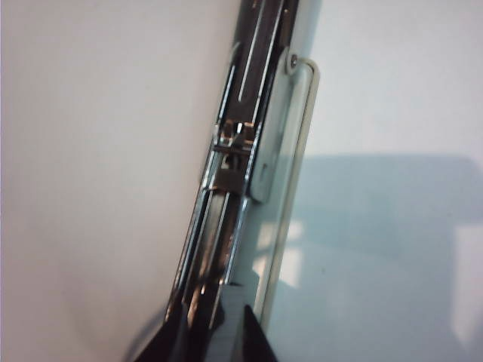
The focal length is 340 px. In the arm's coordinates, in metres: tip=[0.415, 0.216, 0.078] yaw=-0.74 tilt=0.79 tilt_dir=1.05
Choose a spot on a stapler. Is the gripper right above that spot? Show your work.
Stapler: at (242, 151)
Spot straight below the gripper: (215, 312)
Error right in the picture ≈ 0.006 m
Error up in the picture ≈ 0.048 m
Picture right, in the arm's axes = (cos(yaw), sin(yaw)) = (cos(-0.74), sin(-0.74)) = (0.738, -0.674)
Picture up, in the arm's axes = (-sin(yaw), cos(yaw)) = (0.674, 0.738)
Move = error right × picture right + error up × picture up = 0.006 × (0.738, -0.674) + 0.048 × (0.674, 0.738) = (0.037, 0.031) m
Goal = tip + move = (0.415, 0.216) + (0.037, 0.031) = (0.452, 0.247) m
Length of the move = √(0.037² + 0.031²) = 0.048 m
Lined up (within 0.02 m)? 0.048 ≥ 0.02, so no
